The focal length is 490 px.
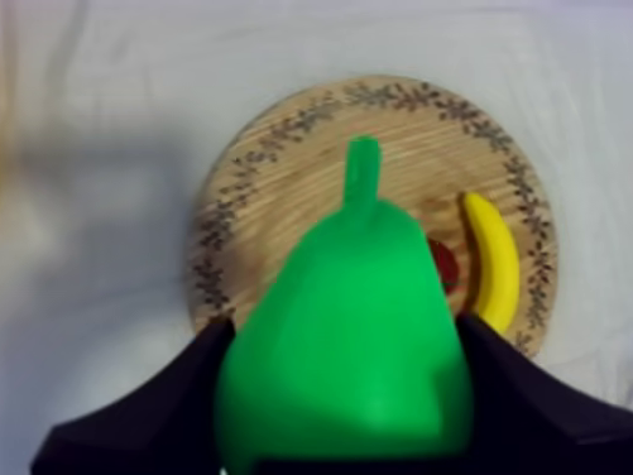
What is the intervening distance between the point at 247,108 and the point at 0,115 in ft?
0.74

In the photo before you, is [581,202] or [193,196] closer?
[193,196]

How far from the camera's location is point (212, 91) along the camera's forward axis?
389 mm

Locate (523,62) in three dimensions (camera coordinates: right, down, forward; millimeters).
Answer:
(206, -176, 436)

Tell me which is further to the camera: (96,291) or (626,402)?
(626,402)

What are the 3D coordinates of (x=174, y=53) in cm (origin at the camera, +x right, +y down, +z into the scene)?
(-12.1, -15.6, 38.3)

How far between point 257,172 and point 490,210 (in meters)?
0.20

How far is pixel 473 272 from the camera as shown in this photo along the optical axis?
0.42 m

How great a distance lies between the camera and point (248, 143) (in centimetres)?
38.2

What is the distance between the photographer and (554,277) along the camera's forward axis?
429 millimetres

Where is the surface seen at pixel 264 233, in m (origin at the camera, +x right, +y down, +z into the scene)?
(-0.041, -0.004, 0.390)

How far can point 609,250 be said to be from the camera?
1.472 ft

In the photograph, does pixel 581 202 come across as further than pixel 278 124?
Yes

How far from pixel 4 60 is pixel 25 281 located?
0.658 feet

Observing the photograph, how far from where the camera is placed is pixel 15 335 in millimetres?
363

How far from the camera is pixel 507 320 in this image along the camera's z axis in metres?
0.39

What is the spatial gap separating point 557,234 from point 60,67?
488mm

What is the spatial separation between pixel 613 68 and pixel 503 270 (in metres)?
0.29

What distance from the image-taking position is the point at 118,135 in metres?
0.38

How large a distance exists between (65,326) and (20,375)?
68 millimetres

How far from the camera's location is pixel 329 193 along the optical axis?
0.40m
